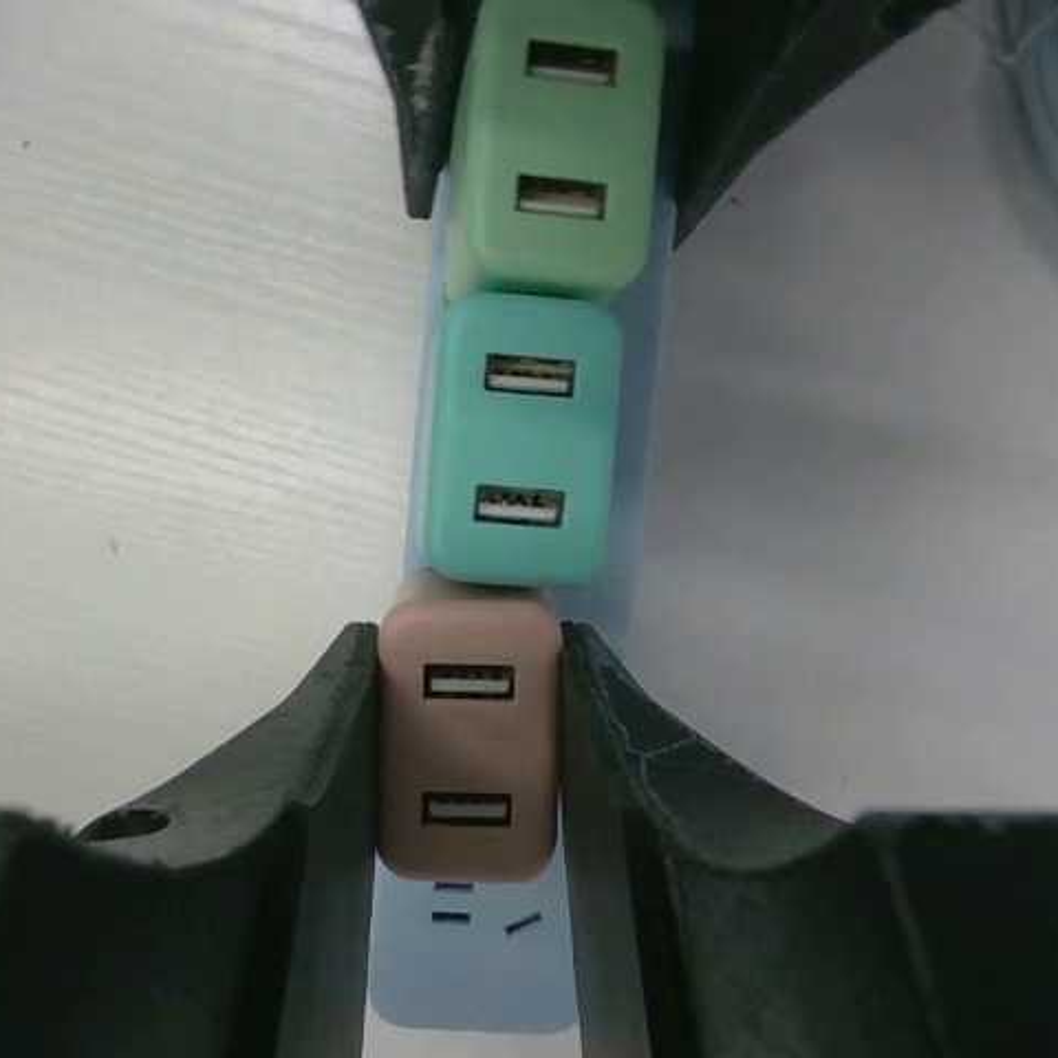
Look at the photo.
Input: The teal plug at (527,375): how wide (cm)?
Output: 2.5
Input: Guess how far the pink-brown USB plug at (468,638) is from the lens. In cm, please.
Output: 12.8
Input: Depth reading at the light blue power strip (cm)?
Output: 16.0
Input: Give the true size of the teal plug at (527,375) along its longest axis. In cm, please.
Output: 3.9
